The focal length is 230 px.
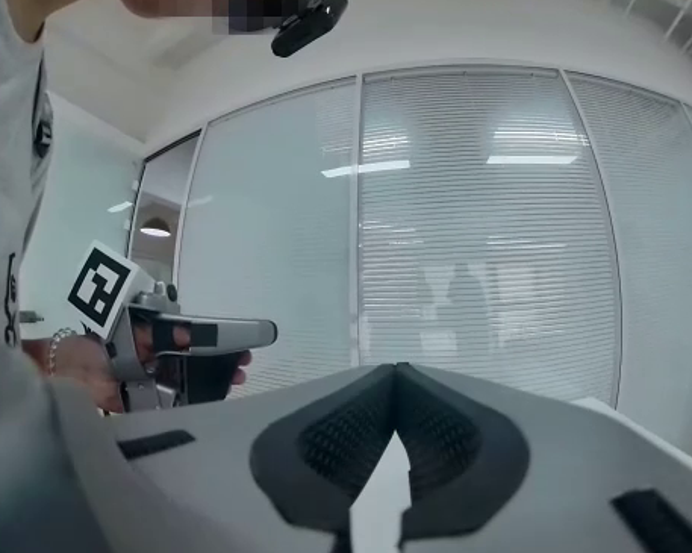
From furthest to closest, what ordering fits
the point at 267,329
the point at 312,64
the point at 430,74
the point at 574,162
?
the point at 312,64, the point at 430,74, the point at 574,162, the point at 267,329

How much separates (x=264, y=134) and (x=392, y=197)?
816 mm

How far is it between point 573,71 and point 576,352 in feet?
4.551

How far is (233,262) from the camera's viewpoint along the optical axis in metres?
1.098

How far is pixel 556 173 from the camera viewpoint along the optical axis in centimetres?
62.6

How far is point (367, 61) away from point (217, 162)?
101.5 cm

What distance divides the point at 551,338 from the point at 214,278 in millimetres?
1527

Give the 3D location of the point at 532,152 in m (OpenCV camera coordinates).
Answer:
(0.752, -0.509, 0.664)

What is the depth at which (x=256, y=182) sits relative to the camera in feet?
3.563

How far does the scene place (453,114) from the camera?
2.588 feet

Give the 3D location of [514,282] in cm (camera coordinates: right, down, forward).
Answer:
(60.4, 3.4, 69.5)

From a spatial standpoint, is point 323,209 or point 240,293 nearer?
point 323,209

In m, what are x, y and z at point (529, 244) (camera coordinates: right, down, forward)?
(0.673, -0.108, 0.675)

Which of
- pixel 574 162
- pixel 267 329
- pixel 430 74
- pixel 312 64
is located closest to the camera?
pixel 267 329

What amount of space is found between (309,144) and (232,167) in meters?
0.483

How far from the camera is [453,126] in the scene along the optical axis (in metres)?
0.789

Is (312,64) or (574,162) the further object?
(312,64)

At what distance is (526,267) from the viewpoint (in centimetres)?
67.9

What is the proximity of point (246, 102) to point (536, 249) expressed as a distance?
5.697 ft

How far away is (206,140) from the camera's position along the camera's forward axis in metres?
1.273

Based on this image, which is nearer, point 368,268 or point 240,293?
point 368,268

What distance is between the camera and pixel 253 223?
107.1cm

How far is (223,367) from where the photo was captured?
206 millimetres
